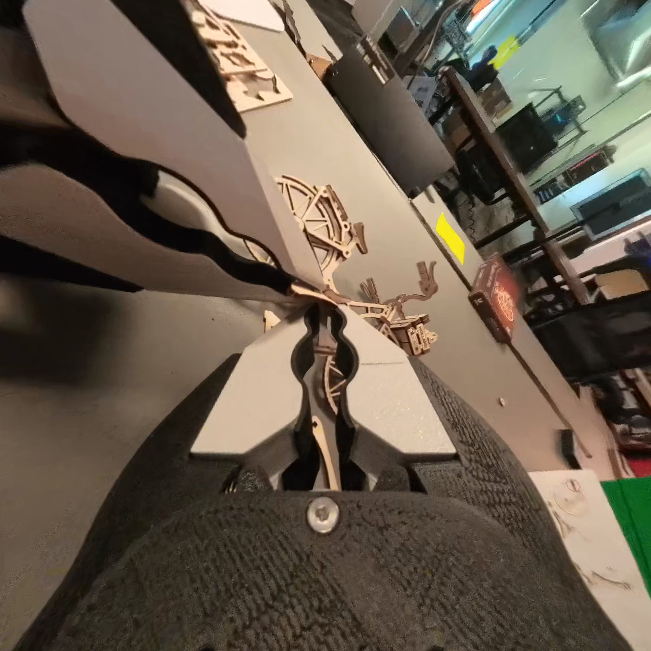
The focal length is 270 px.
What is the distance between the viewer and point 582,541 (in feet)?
0.767

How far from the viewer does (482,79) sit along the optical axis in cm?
445.0

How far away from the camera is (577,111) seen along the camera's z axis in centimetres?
424.7

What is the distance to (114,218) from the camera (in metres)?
0.077

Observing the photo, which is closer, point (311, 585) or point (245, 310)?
point (311, 585)

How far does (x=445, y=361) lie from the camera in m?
0.294

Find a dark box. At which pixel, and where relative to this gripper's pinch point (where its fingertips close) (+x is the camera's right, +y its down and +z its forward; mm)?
(495, 296), offset (267, -33, 276)

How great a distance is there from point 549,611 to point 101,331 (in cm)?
15.7

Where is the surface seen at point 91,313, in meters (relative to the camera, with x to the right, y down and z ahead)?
(-0.102, -0.005, 0.119)

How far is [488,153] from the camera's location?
2.163 m

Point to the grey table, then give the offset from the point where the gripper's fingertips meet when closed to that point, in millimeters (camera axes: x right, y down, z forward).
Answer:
(370, 218), offset (52, -110, 163)

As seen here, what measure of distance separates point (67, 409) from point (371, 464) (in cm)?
11.4

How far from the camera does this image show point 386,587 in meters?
0.042

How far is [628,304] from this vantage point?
1.499 metres

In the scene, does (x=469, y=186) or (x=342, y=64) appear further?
(x=469, y=186)

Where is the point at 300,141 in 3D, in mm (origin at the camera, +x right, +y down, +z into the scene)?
(-26, -193, 287)

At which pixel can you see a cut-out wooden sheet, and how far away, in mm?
(246,74), 253 mm

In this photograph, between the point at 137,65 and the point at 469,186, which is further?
the point at 469,186

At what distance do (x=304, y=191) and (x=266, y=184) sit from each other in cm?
11.2

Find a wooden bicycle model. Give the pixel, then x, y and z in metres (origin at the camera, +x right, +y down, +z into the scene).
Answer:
(317,218), at (-0.006, -0.074, 0.189)

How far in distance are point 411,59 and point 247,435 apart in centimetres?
74.5
